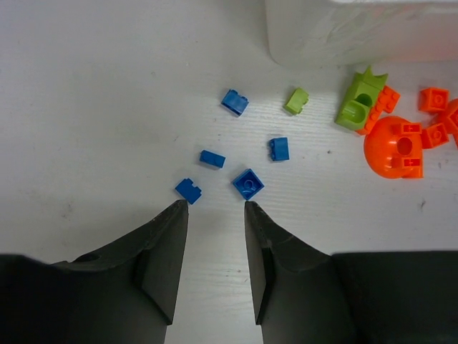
Prompt: How far must I push the gripper forward so the fingertips line up with the green block at (358, 107)?
Response: 7.8 cm

Prompt: From the tips of the fingers, how far forward along the approach axis is the orange dome at (390, 147)?
Response: 6.0 cm

Prompt: Find the left/right offset of the green block at (358, 107) relative to the tips of the gripper.
Response: Right by 9.5 cm

Prompt: How far do I need to slide sideways to line up with the orange dome at (390, 147)?
Response: Right by 12.1 cm

